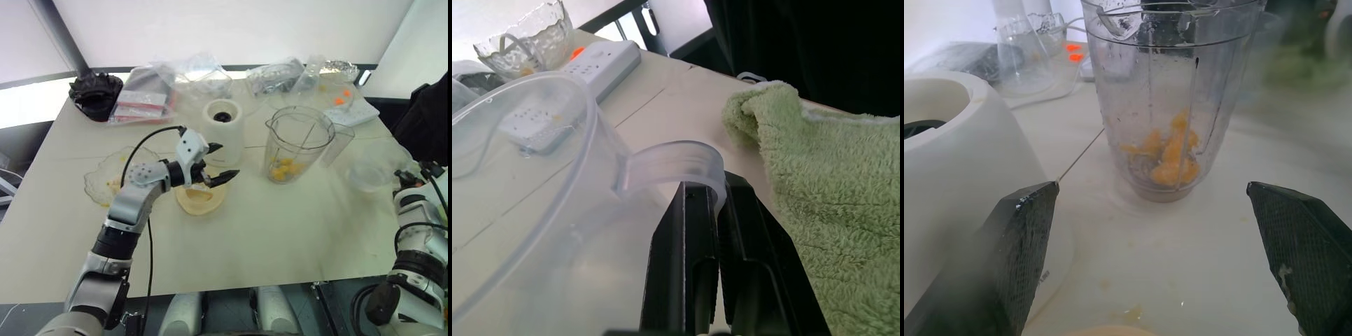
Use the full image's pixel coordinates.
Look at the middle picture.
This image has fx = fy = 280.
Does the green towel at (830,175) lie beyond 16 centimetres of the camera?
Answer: No.
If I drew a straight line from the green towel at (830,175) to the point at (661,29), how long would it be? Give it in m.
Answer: 0.867 metres.
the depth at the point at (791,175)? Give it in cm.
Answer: 13.0 centimetres.
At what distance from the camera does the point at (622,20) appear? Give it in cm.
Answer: 80.2 centimetres.
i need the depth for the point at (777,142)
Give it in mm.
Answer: 142 millimetres.
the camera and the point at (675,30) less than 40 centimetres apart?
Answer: No.
